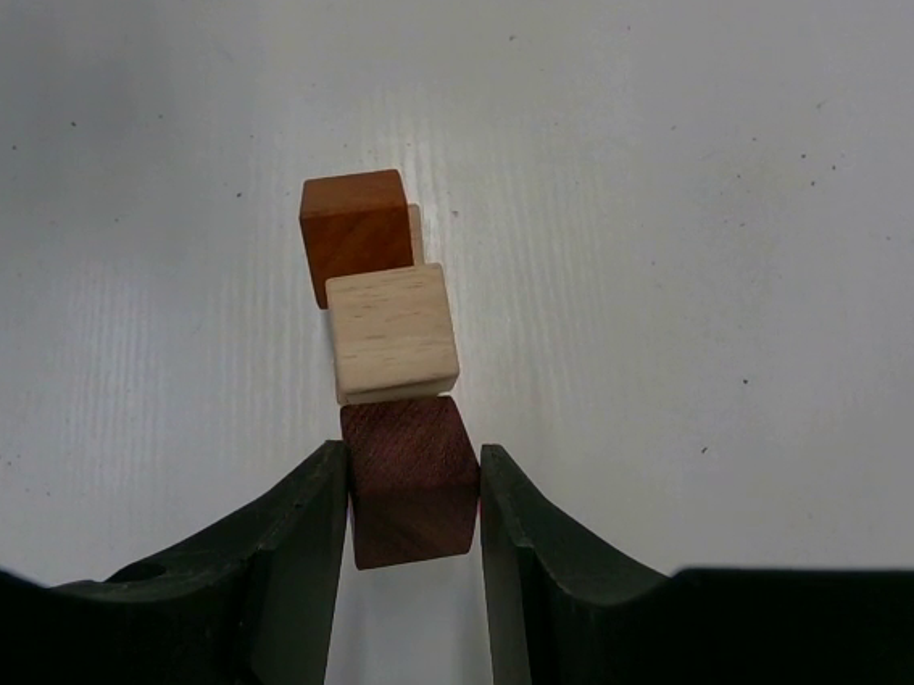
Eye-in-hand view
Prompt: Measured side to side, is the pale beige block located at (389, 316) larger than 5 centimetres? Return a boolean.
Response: false

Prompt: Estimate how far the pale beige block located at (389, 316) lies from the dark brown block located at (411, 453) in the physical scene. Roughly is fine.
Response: about 3 centimetres

